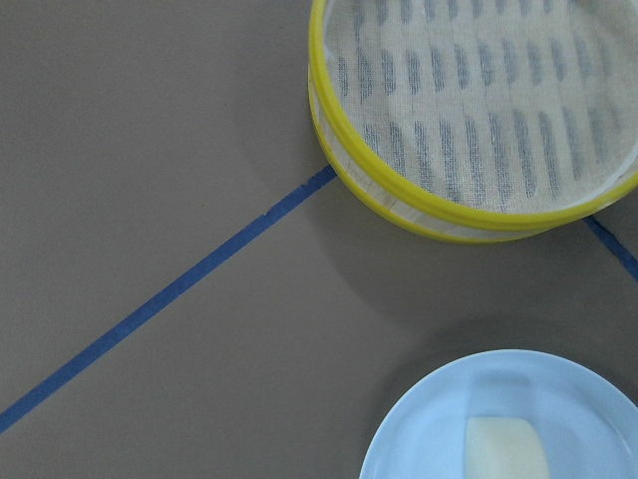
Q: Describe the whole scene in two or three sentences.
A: A round container with a yellow rim and a pale, slotted-looking base sits at the top right of a grey surface. At the bottom right is a light blue round dish holding a whitish, rounded block-like item. Dark blue lines run across the surface and meet the container from either side.
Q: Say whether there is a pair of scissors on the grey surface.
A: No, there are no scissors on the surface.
Q: Can you measure the plate at (429, 439) to the steamer at (478, 111)?
A: 20.2 centimeters
Q: Is the point at (506, 449) less than 10 centimeters away from where the picture was taken?
A: No
Q: The point at (506, 449) is how far from pixel (575, 407)?
A: 5.7 centimeters
Q: What is the distance between the camera and the steamer at (478, 111)?
A: 28.7 centimeters
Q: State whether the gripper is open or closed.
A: Can't tell; no gripper is visible.
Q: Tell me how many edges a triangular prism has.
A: Nine edges
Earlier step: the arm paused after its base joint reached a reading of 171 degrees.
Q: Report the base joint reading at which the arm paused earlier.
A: The arm paused at a base joint reading of 171 degrees.
